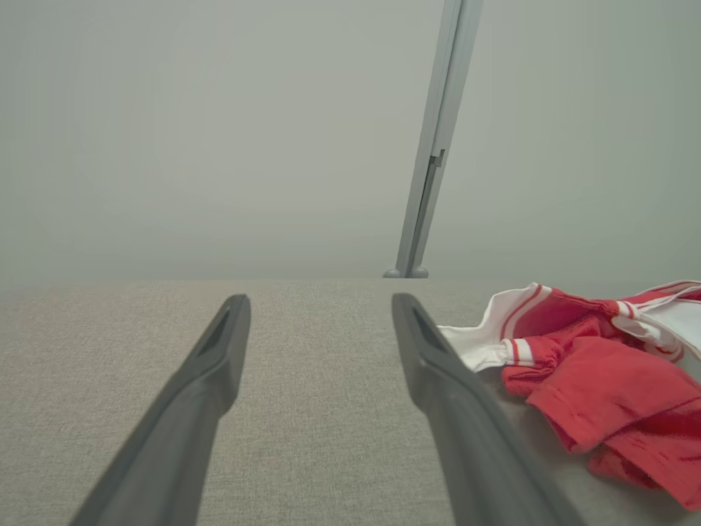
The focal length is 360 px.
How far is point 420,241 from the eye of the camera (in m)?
0.82

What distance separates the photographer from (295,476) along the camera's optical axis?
8.38 inches

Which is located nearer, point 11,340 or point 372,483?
point 372,483

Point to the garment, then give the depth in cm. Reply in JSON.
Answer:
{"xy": [613, 395], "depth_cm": 22.8}

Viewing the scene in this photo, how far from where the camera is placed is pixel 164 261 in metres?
0.70

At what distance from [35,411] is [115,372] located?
0.06 metres

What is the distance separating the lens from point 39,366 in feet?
0.90

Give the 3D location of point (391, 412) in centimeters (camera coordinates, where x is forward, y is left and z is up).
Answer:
(26.6, -3.1, -11.3)

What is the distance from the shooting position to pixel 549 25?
673 mm

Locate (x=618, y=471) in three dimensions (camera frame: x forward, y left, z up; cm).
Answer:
(22.7, -17.3, -13.4)

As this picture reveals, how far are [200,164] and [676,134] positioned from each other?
1.03m

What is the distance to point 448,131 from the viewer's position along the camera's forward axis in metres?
0.72

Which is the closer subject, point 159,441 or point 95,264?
point 159,441

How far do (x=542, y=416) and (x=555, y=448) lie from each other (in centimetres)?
2.8

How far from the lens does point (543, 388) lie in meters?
0.24

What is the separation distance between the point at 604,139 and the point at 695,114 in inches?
9.04

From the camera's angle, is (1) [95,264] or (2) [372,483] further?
(1) [95,264]

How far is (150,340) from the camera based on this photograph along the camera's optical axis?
315 mm
